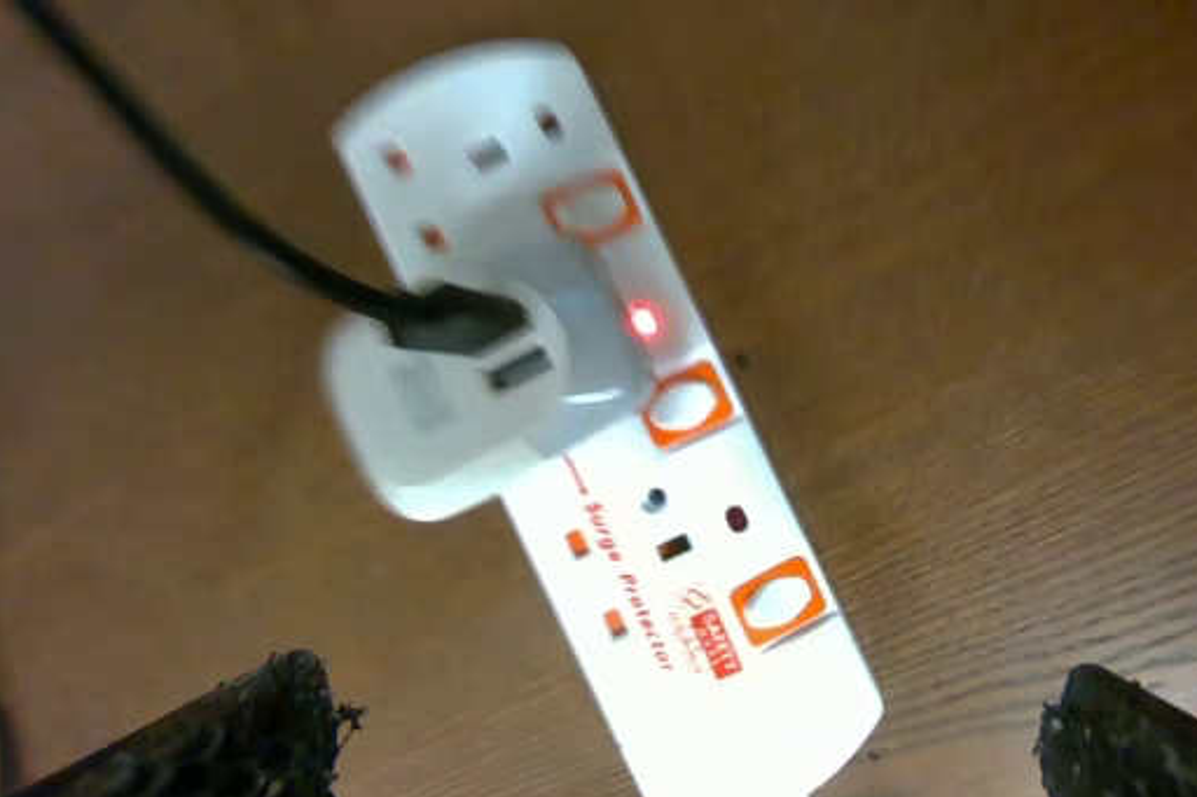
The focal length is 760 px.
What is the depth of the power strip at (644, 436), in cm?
19.1
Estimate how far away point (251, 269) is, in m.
0.22
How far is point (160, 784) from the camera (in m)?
0.07
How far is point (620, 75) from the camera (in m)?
0.21
